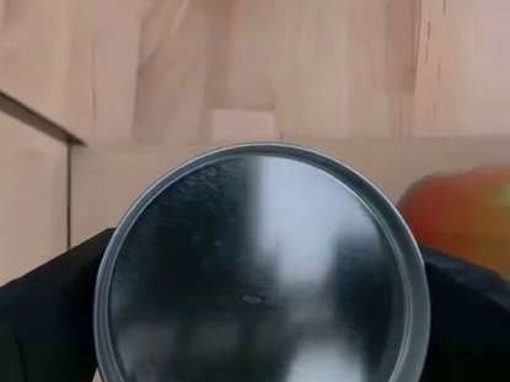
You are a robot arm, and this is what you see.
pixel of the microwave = not found
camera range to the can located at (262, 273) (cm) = 8
